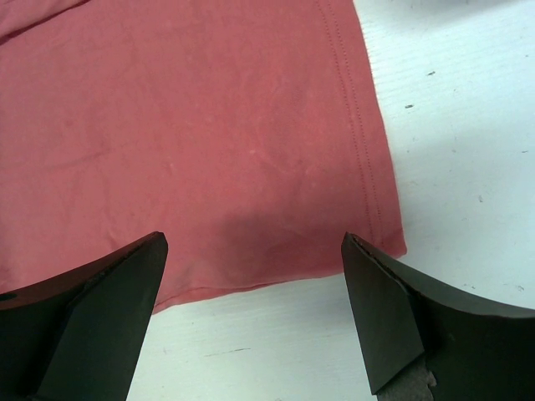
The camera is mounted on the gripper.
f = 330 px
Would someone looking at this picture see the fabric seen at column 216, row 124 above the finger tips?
Yes.
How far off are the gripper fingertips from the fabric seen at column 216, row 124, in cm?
Approximately 10.1 centimeters.
